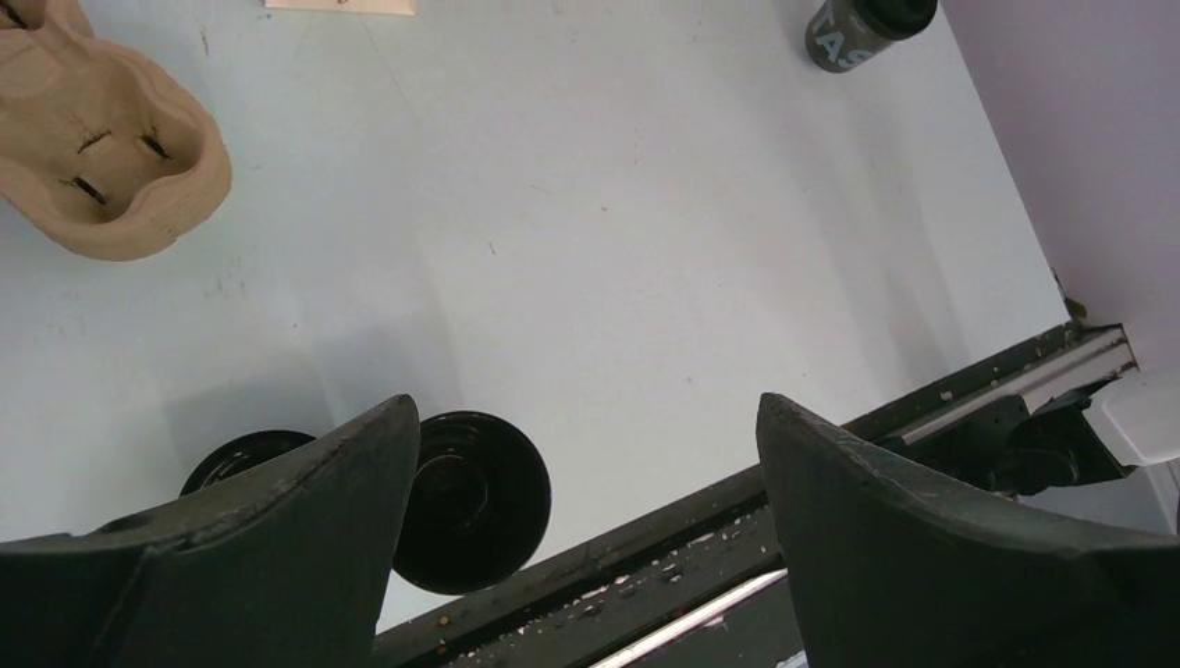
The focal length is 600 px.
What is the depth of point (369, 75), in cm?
46.5
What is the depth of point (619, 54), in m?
0.546
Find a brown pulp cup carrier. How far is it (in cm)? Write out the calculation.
Position in the image: (98, 169)
Opposite edges: (116, 43), (116, 260)
Apparent size = 260 − 43 = 217 px
Real size ≈ 12.4 cm
Distance = focal length × real size ÷ apparent size = 600 × 12.4 ÷ 217 = 34.3 cm
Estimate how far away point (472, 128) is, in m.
0.485
